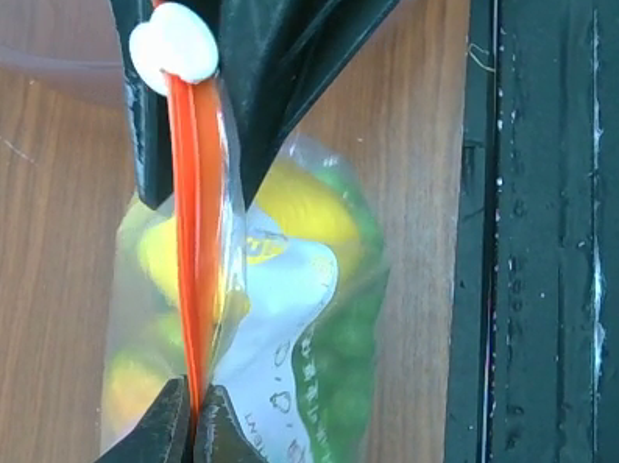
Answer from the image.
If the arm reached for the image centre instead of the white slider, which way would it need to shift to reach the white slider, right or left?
left
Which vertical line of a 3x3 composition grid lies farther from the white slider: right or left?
right
